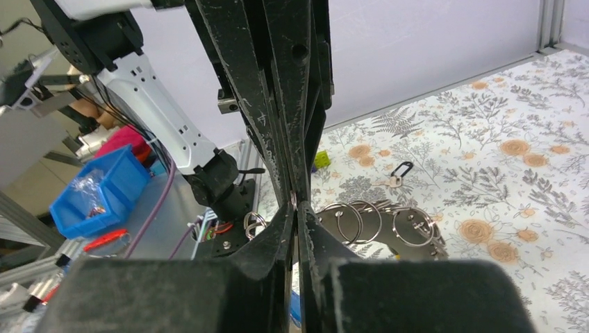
camera range to the point at (428,137) ... 22.8 in
d(the point at (191,104), the point at (137,18)) ... 8.8 in
the point at (104,189) z-depth ... 28.4 in
additional distance the point at (89,244) beyond the point at (248,71) ... 23.1 in
range to the point at (438,192) ... 18.4 in
real distance the point at (428,137) to the point at (104,189) ... 29.2 in
the point at (191,104) depth ... 31.4 in
